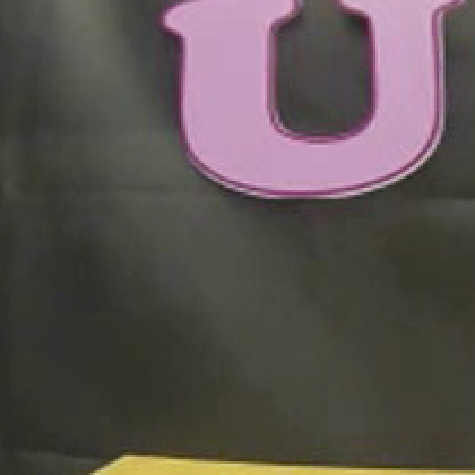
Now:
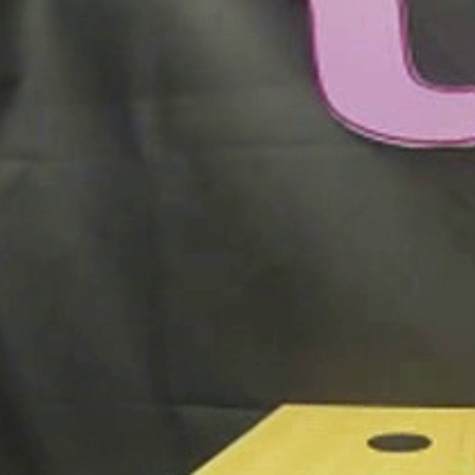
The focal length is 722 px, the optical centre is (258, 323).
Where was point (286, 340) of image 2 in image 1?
[127, 390]
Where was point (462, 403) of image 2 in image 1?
[304, 462]
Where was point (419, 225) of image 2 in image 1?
[268, 277]
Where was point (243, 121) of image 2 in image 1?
[99, 163]
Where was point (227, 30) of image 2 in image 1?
[101, 69]
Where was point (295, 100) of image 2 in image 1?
[157, 144]
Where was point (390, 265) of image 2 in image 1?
[235, 318]
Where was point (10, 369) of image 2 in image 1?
out of view
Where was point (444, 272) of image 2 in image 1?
[291, 327]
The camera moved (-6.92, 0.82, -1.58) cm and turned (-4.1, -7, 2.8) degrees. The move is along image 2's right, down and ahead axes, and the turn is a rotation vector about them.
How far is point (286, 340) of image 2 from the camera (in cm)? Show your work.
Match in image 1: (127, 390)
Lens distortion: too large to triangulate
Depth by eye ≈ 73.7 cm
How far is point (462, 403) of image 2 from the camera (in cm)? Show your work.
Match in image 1: (304, 462)
Lens distortion: too large to triangulate
Depth by eye ≈ 70.2 cm
